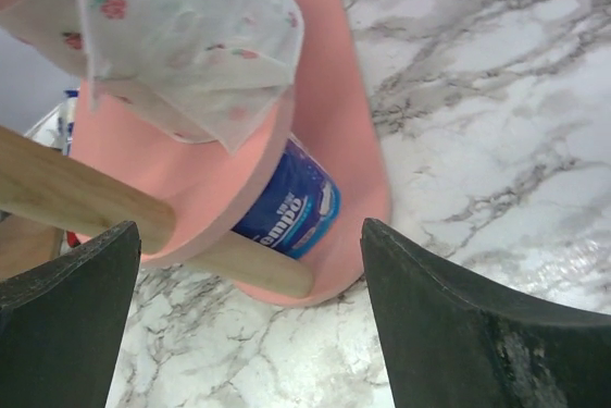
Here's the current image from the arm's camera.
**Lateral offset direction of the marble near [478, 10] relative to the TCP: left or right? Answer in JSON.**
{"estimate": "right"}

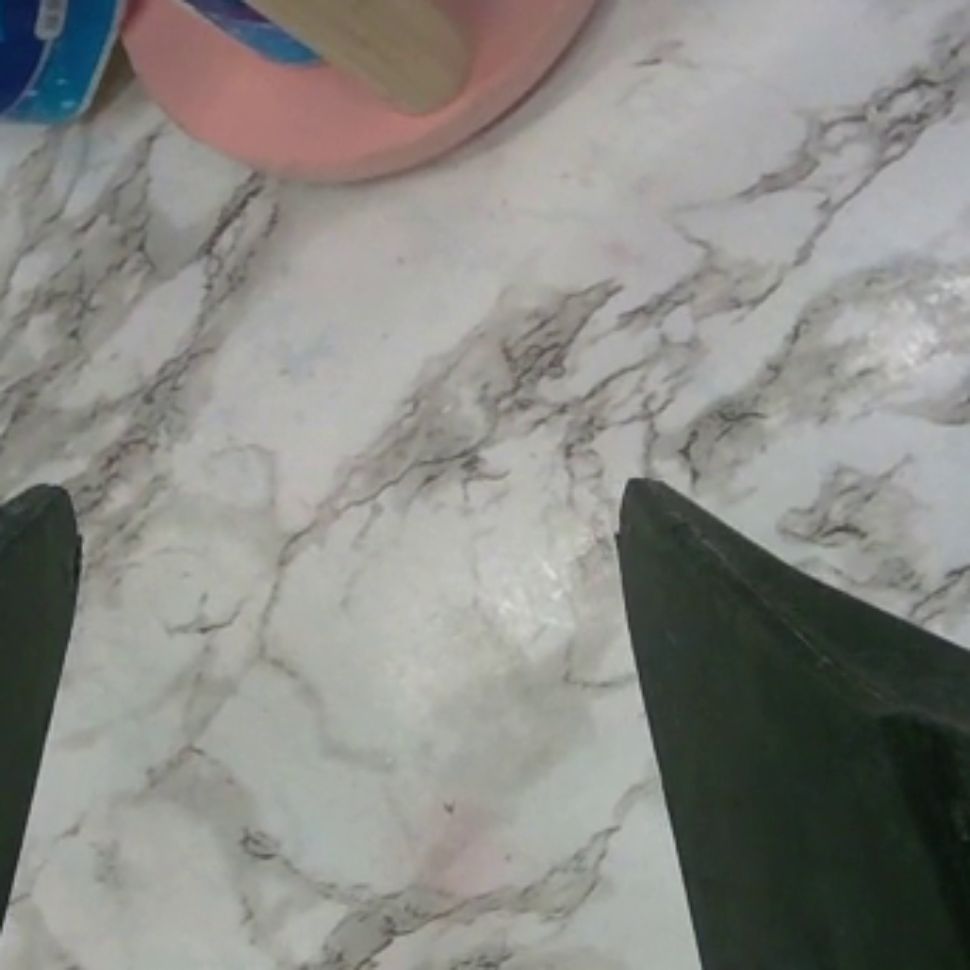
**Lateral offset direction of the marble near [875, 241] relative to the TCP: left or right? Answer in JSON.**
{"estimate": "right"}

